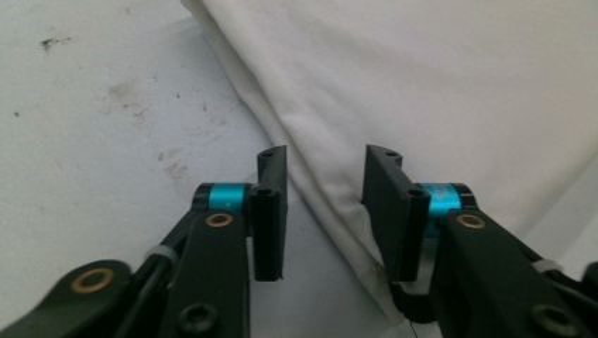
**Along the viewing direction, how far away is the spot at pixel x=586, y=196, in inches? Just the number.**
4.7

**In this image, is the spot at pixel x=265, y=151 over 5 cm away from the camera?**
yes

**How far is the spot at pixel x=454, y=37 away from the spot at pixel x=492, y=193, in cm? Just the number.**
10.2

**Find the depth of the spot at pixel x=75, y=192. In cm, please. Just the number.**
11.0

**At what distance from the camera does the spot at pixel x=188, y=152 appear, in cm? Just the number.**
12.1

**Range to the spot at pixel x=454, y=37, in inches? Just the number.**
6.4

